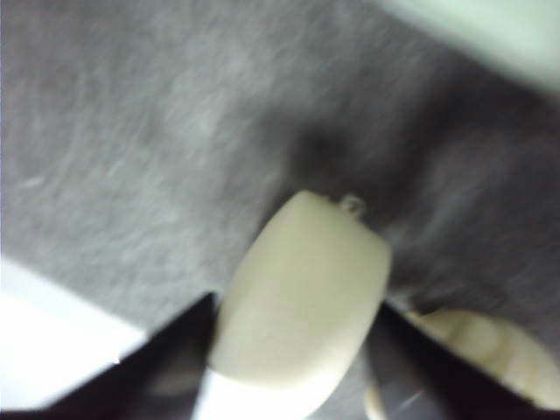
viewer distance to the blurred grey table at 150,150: 127 millimetres
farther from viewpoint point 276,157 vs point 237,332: point 276,157
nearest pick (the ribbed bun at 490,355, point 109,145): the ribbed bun at 490,355
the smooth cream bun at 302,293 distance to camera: 93 millimetres
